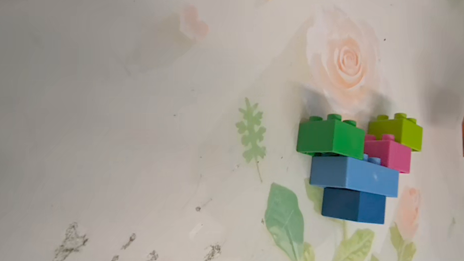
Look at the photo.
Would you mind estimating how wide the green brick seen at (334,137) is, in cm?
2.4 cm.
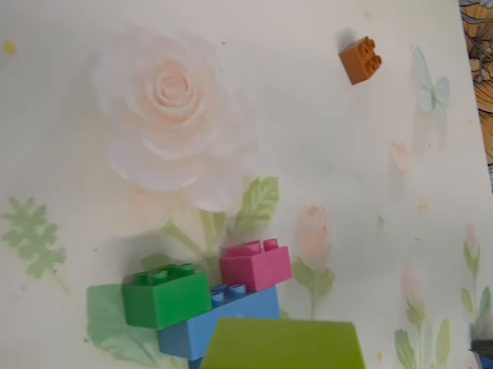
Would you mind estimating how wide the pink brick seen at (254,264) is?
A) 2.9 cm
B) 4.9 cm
A
